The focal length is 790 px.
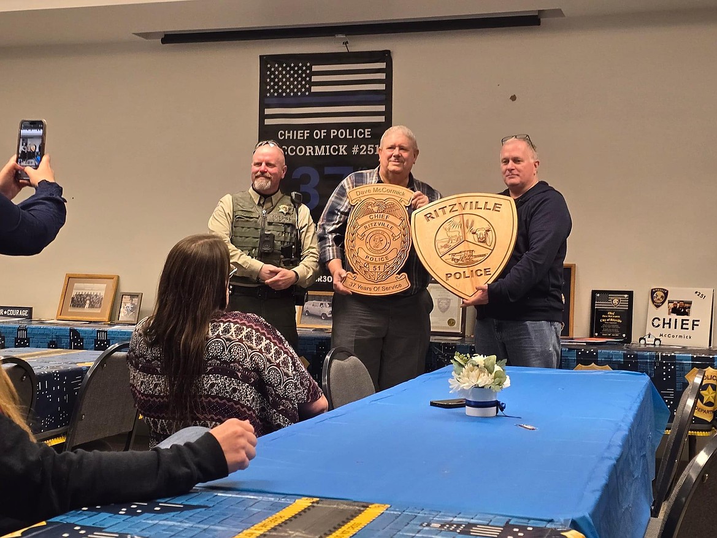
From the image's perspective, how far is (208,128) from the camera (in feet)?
18.4

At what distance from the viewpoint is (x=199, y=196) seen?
563cm

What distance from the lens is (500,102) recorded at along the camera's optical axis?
5.09 metres

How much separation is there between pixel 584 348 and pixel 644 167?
4.18ft

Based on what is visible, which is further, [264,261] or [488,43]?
[488,43]

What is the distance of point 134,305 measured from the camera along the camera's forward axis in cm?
563

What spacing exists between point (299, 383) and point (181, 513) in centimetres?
100

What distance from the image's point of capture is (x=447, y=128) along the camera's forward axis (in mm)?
5199

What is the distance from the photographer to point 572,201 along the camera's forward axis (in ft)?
16.4

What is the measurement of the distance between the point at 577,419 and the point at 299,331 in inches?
119

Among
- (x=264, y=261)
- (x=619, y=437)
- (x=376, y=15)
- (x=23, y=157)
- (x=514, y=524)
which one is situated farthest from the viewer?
(x=376, y=15)

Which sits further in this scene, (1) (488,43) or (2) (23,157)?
(1) (488,43)

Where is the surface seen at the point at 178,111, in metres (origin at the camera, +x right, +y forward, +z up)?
(-1.29, 5.66, 1.13)

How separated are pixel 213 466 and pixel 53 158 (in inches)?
207

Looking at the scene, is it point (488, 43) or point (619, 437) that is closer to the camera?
point (619, 437)

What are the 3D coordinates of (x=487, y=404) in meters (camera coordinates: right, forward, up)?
(0.33, 2.04, -0.35)

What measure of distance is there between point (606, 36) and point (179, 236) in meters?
3.17

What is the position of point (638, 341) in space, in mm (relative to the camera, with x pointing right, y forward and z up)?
(1703, 4800, -441)

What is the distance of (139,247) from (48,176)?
132 inches

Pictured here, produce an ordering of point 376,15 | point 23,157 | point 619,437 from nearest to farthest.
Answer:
1. point 619,437
2. point 23,157
3. point 376,15

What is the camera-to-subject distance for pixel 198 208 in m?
5.63

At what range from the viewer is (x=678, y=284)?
478 cm

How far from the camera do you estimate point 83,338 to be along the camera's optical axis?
16.4 feet
